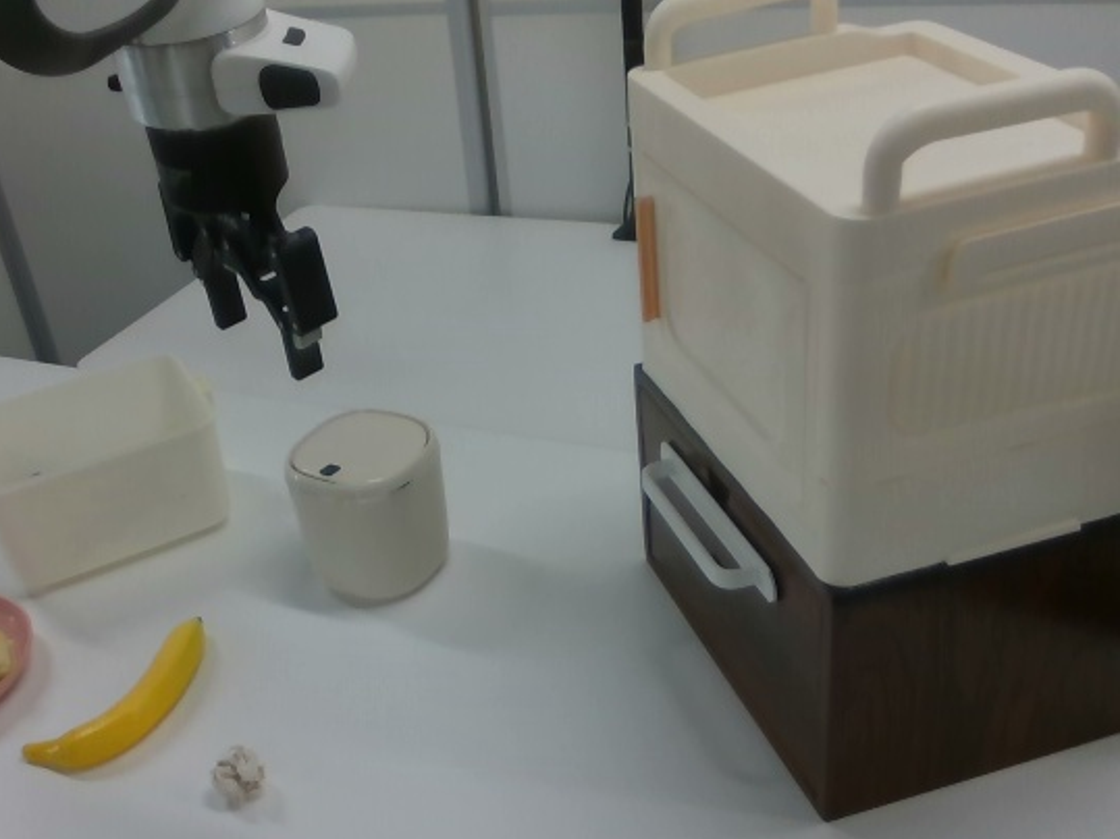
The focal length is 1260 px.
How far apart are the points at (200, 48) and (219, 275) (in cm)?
19.5
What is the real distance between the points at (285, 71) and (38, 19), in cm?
14.0
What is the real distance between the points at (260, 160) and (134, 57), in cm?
8.9
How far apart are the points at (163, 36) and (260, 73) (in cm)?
5.3
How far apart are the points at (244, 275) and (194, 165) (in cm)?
7.7
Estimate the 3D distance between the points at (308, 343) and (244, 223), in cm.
8.3
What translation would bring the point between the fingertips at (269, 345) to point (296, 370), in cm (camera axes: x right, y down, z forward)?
2.3, 2.0, -4.0
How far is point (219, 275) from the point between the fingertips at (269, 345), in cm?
5.8
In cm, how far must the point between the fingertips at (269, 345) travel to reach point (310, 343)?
6.1
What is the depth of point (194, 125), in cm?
70.4
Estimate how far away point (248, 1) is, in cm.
67.3
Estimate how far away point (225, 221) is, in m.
0.760
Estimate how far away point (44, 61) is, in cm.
60.0
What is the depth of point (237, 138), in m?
0.706
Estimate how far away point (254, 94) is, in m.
0.683
